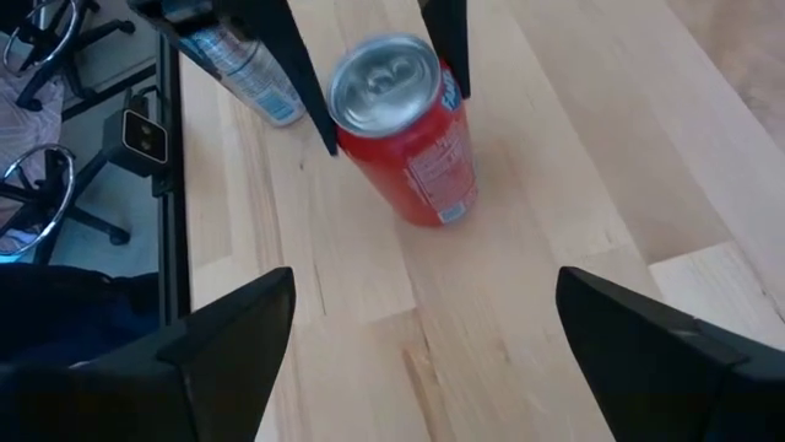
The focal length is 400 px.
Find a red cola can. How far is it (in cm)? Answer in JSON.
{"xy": [394, 93], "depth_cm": 17.8}
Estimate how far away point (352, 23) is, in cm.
37.4
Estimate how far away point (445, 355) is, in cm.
25.6
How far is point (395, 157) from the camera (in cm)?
18.3
